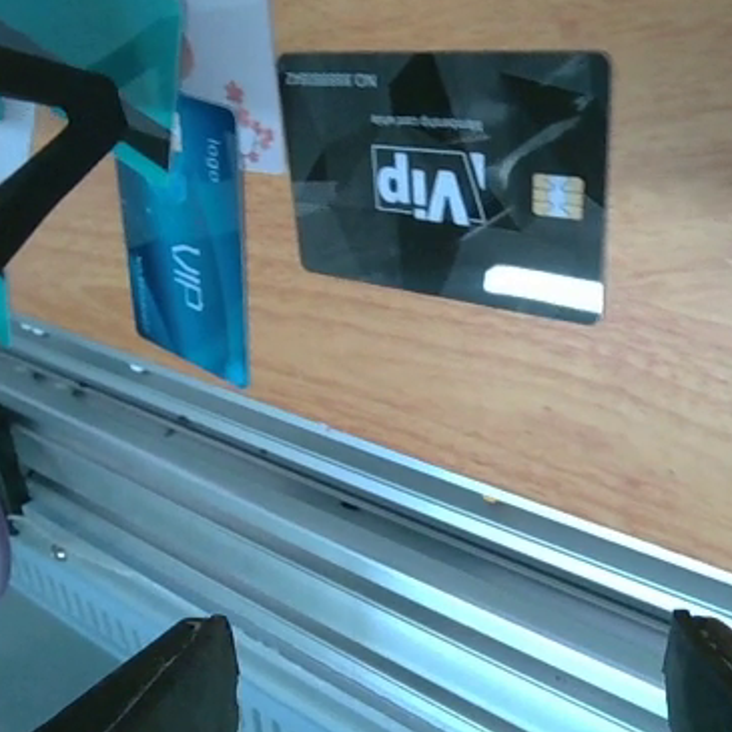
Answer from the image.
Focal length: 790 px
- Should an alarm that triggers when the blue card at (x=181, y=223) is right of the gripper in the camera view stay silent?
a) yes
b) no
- a
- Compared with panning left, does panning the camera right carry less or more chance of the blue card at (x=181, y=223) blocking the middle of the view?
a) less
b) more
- a
